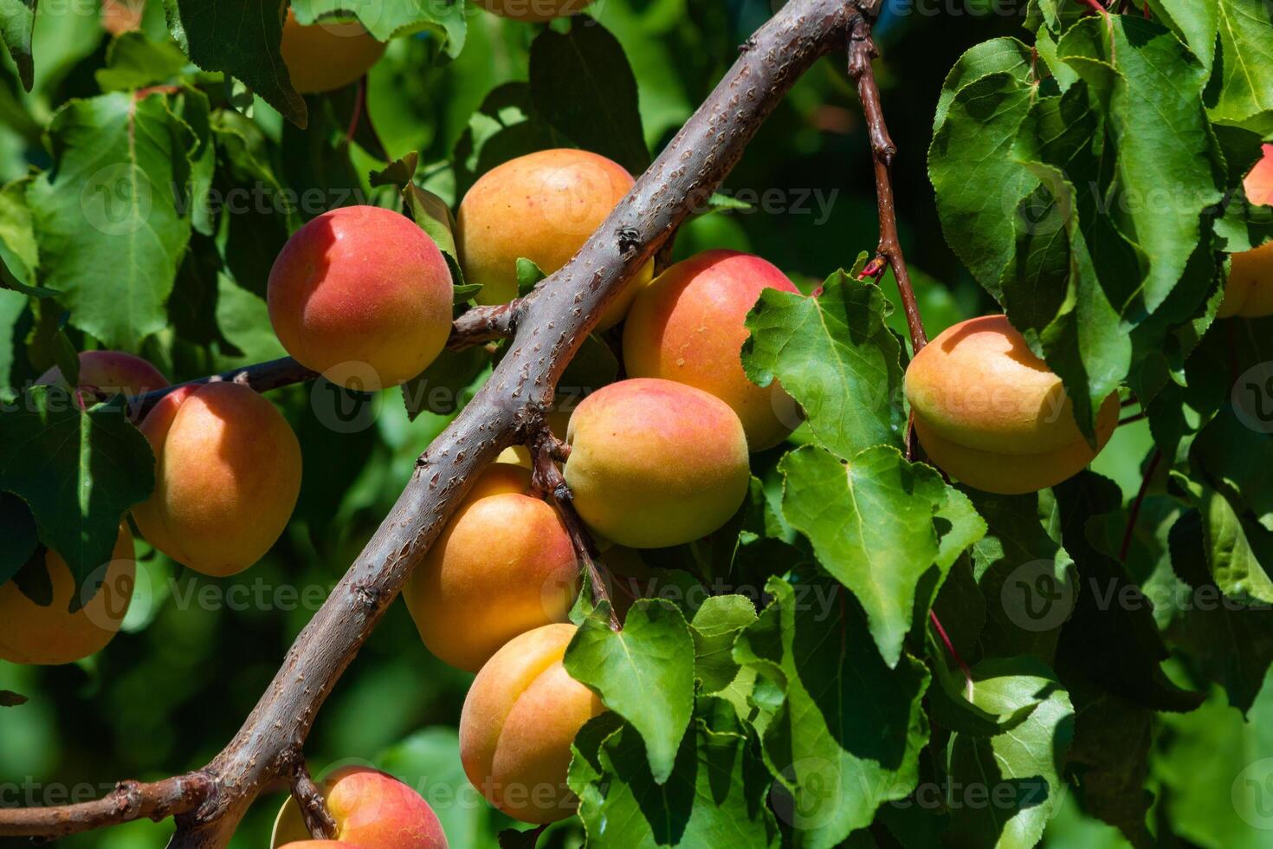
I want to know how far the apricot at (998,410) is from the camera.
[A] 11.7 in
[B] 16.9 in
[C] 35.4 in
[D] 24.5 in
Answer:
[B] 16.9 in
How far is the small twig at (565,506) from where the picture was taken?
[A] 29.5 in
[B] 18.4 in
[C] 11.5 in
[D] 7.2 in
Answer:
[B] 18.4 in
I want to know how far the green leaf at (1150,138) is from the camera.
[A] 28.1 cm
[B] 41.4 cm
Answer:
[B] 41.4 cm
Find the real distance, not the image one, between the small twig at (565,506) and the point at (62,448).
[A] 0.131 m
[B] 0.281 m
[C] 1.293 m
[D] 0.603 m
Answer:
[A] 0.131 m
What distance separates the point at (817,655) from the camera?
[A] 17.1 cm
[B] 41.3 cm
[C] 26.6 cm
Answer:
[B] 41.3 cm
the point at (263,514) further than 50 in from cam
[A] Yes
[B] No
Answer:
[B] No
